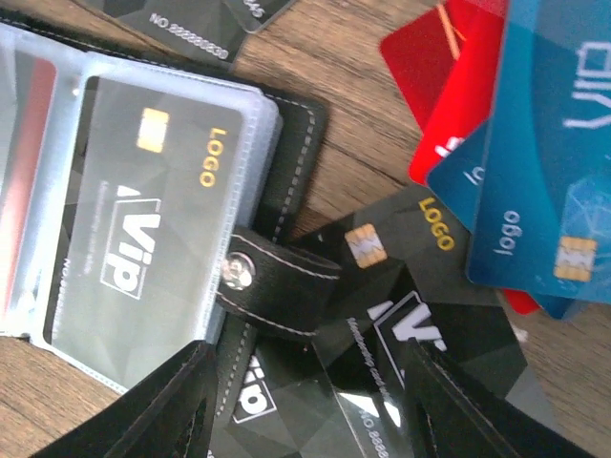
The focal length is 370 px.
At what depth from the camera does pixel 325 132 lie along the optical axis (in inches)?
4.21

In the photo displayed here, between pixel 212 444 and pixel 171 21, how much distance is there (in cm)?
13.4

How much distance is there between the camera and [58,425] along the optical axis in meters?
0.13

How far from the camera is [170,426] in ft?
0.23

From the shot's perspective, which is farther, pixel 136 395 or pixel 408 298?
pixel 408 298

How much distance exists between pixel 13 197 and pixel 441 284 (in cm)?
13.2

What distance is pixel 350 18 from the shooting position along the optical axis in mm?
103

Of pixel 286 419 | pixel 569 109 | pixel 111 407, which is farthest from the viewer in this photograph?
pixel 286 419

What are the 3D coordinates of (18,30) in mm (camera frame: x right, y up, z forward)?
(-83, 58, 107)

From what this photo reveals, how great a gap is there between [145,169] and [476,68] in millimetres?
93

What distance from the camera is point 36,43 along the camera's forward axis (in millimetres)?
108

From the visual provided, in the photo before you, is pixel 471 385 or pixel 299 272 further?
pixel 299 272

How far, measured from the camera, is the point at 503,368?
0.10 m

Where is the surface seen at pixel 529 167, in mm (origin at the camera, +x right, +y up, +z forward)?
(59, 16, 96)

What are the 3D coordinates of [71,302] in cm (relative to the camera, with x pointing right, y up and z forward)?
(-7.1, -2.3, 11.3)

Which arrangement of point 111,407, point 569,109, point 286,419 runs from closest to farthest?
1. point 111,407
2. point 569,109
3. point 286,419

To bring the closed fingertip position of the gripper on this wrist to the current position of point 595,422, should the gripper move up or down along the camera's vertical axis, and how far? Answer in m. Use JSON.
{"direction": "down", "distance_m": 0.018}

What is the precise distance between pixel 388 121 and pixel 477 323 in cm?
6.2

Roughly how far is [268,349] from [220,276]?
0.106 ft

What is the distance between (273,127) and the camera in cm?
9.8

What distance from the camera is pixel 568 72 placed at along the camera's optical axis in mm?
93

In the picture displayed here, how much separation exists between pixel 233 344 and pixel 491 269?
0.08 m

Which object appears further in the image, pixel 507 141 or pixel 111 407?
pixel 507 141

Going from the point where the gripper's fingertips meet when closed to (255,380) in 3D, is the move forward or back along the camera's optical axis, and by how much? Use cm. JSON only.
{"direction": "forward", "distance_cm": 2.1}

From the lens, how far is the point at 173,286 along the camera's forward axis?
101mm

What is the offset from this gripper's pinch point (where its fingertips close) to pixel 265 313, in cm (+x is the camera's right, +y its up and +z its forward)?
(-1.1, 1.3, 0.1)

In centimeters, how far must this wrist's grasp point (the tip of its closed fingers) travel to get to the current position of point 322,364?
1.9
